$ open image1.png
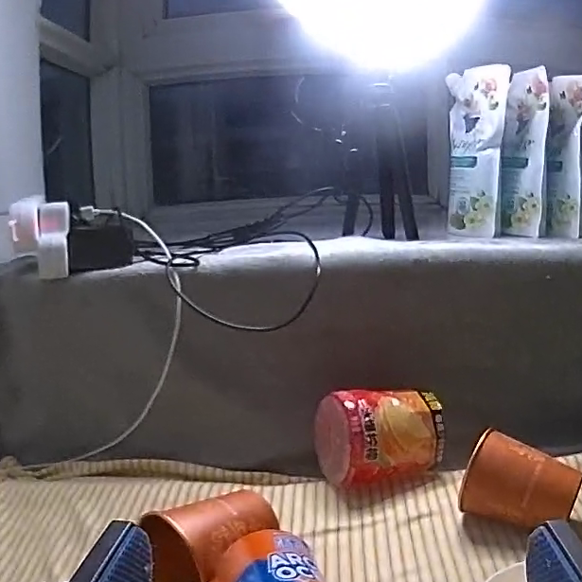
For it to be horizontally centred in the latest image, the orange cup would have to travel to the left.
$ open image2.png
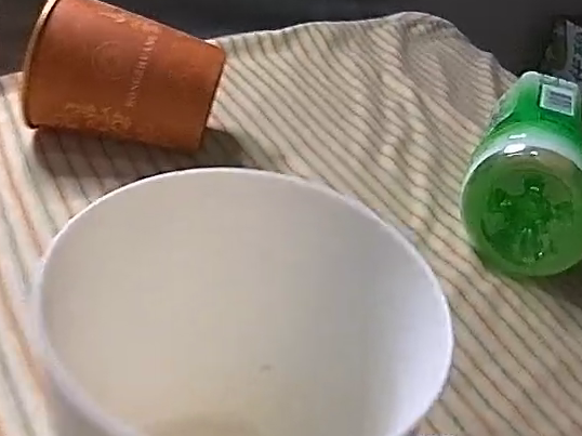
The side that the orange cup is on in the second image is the left.
